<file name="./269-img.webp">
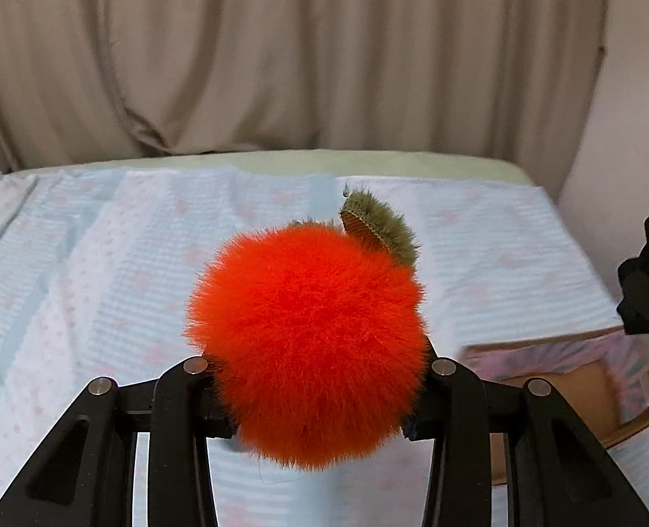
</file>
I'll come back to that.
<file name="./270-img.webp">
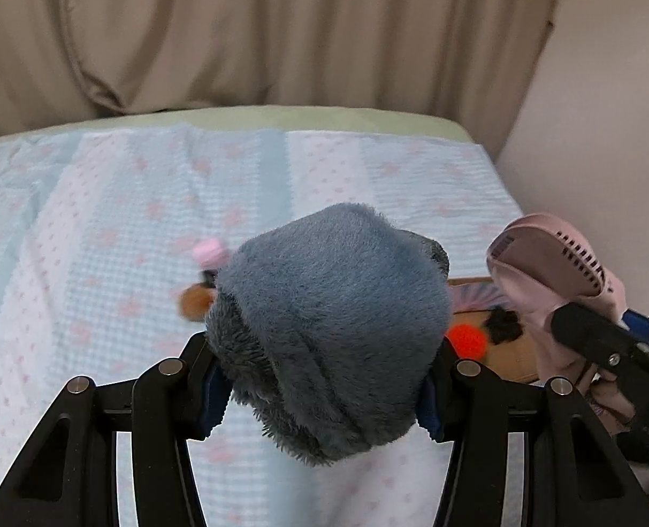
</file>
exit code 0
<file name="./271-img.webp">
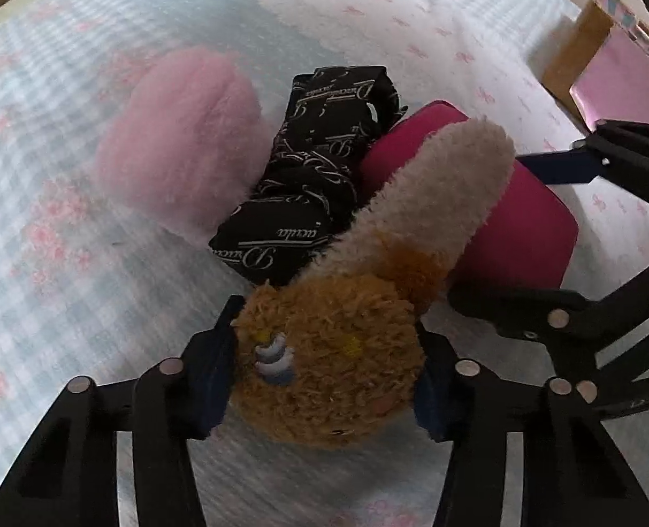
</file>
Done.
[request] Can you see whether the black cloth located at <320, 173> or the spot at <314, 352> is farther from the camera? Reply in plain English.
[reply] Between the black cloth located at <320, 173> and the spot at <314, 352>, the object deeper in the scene is the black cloth located at <320, 173>.
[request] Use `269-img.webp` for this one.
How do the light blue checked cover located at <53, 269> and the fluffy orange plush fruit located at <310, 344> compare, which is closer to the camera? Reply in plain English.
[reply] Of the light blue checked cover located at <53, 269> and the fluffy orange plush fruit located at <310, 344>, the shallower in depth is the fluffy orange plush fruit.
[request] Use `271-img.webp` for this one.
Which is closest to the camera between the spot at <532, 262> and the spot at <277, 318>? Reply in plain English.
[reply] Weighing the spot at <532, 262> against the spot at <277, 318> for camera distance, the nearer is the spot at <277, 318>.
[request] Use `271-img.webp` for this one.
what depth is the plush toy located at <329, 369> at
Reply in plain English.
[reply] The scene depth at the plush toy located at <329, 369> is 3.5 inches.
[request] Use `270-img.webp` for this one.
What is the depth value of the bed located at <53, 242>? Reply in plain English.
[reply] From the lens, the bed located at <53, 242> is about 20.6 inches away.
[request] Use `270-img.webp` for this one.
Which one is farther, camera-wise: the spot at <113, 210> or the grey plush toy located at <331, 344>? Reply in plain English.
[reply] Of the pair the spot at <113, 210> and the grey plush toy located at <331, 344>, the one farther out is the spot at <113, 210>.
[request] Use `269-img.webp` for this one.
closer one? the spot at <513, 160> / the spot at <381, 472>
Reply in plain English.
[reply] Of the two, the spot at <513, 160> and the spot at <381, 472>, the one nearest the camera is the spot at <381, 472>.
